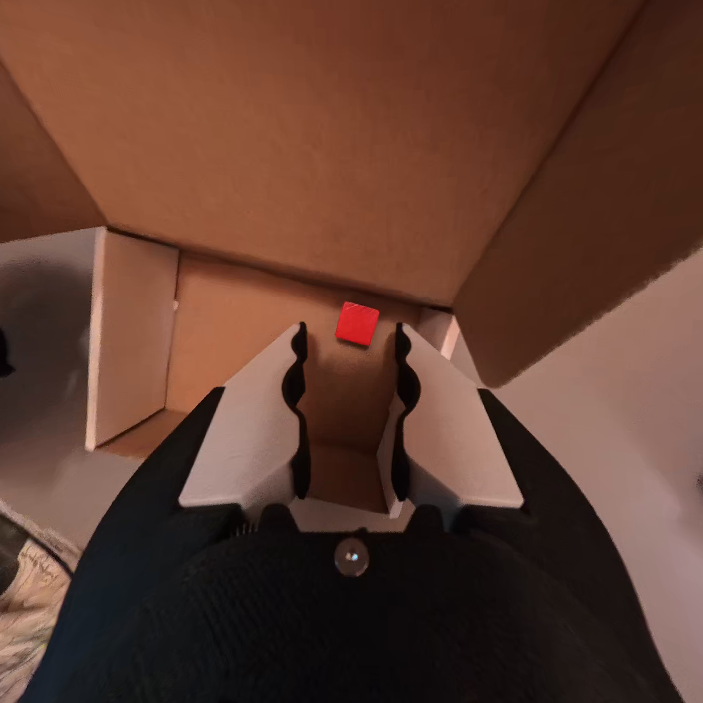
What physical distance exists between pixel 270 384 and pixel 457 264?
2.94 inches

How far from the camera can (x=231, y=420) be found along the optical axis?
0.262 ft

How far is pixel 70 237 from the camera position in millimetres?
174

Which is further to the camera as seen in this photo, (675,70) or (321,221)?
(321,221)

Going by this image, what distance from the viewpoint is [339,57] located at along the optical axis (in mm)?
59

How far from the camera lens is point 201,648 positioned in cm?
4.0

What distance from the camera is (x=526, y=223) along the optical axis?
73 mm

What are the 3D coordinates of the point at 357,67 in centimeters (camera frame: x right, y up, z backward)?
(0.1, 5.8, -6.0)

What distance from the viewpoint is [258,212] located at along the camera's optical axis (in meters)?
0.099

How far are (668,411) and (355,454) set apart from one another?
0.200 meters

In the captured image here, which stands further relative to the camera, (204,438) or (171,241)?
(171,241)

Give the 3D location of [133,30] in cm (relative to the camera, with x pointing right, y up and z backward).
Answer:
(-4.5, 6.6, -6.0)

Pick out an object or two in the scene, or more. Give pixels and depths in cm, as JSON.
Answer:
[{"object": "box floor", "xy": [235, 342], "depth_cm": 18.3}, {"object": "lid", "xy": [304, 133], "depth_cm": 7.4}, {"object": "small red cube", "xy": [357, 324], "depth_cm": 16.3}]

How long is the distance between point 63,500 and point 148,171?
249mm

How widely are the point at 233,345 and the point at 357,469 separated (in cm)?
10.7

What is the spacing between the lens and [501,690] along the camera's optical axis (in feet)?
0.123

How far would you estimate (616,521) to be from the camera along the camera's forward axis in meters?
0.205

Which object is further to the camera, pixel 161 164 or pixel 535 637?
pixel 161 164
